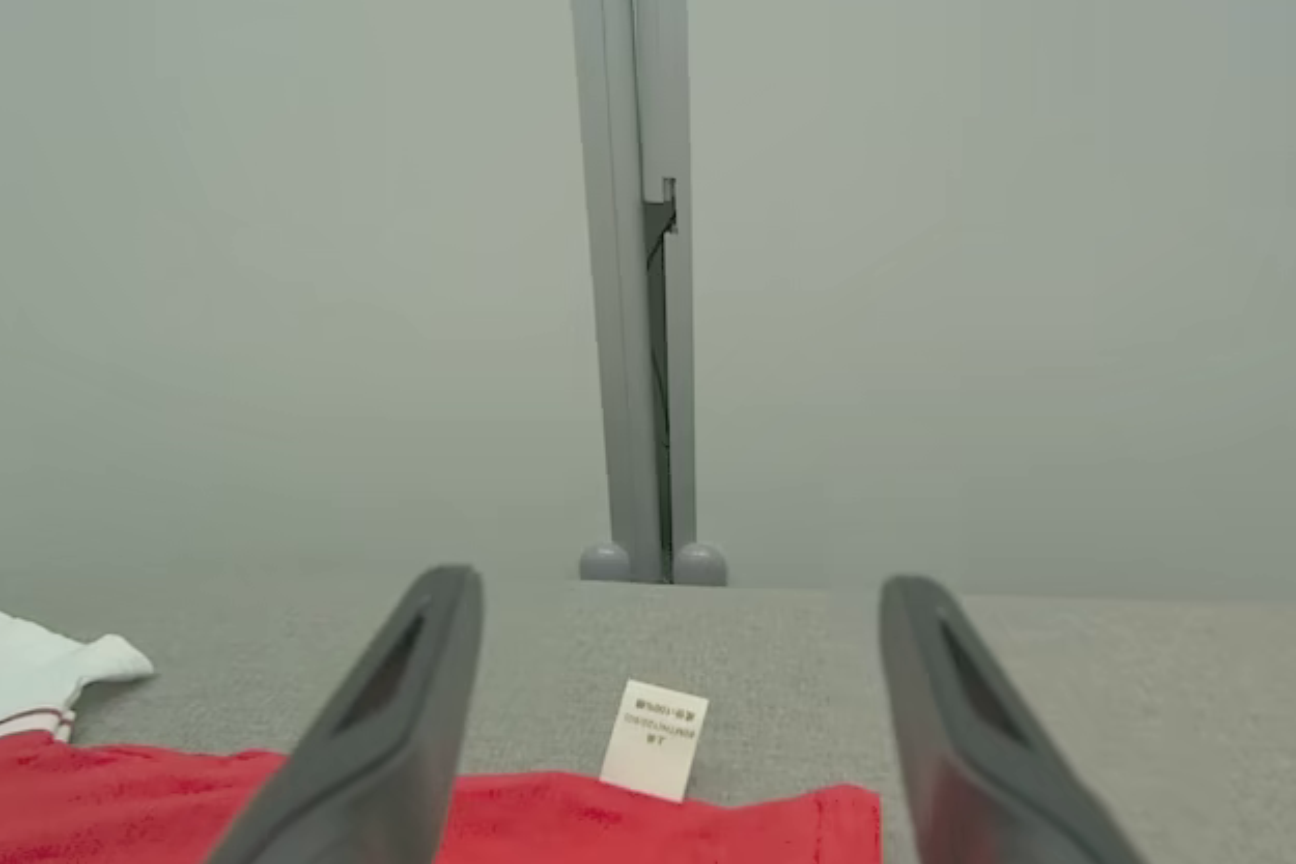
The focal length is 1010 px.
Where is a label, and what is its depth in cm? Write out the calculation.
Position in the image: (664, 715)
Edges: (640, 792), (667, 690)
Size in the image = sqrt((667 - 640)^2 + (792 - 690)^2) = 106 px
Physical size ≈ 3.1 cm
Depth = focal length * physical size / size in the image = 1010 * 3.1 / 106 = 29.5 cm
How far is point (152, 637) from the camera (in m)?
0.43
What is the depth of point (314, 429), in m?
0.76
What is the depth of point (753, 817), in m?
0.28
